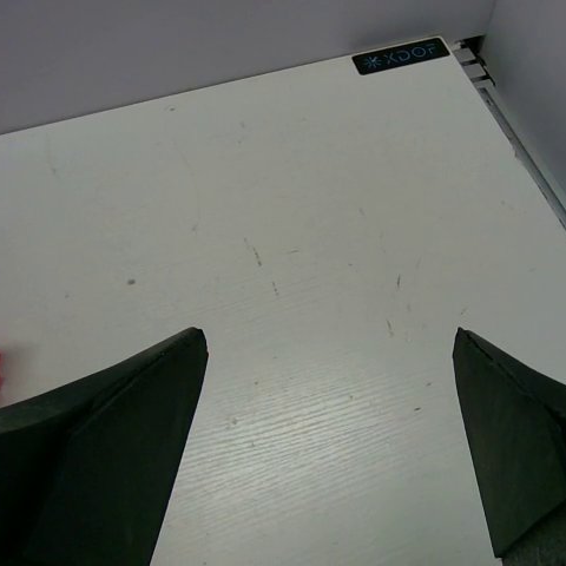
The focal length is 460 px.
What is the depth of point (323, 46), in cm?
51.4
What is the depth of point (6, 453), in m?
0.062
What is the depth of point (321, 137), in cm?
47.7
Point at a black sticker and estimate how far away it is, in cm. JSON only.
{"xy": [416, 52], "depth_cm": 53.3}
